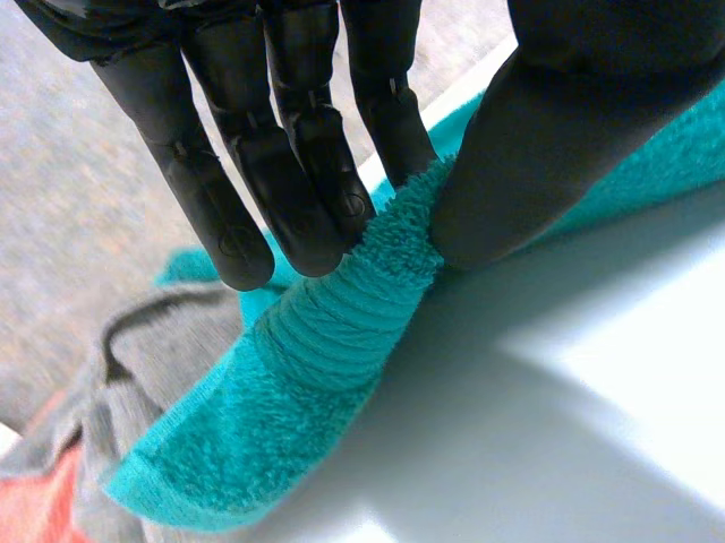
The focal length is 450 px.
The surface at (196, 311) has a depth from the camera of 24.2 centimetres.
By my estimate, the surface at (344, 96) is 66.4 centimetres from the camera.
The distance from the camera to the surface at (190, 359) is 21.9 centimetres.
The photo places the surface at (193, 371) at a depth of 21.6 centimetres.
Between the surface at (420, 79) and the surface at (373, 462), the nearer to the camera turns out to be the surface at (373, 462).
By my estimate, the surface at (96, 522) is 20.6 centimetres from the camera.
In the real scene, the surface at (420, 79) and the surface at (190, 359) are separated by 62.3 centimetres, point to point.
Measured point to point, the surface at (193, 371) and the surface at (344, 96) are 55.0 centimetres apart.
